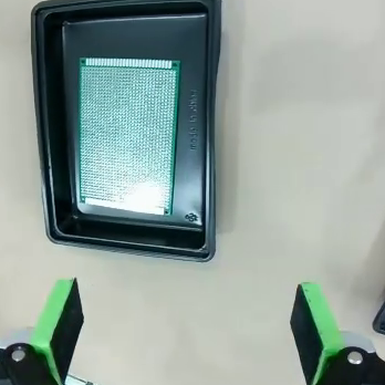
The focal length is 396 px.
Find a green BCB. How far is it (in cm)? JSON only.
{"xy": [129, 136], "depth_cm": 30.1}
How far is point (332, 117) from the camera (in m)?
0.267
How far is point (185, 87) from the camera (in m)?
0.281
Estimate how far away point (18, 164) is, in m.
0.332
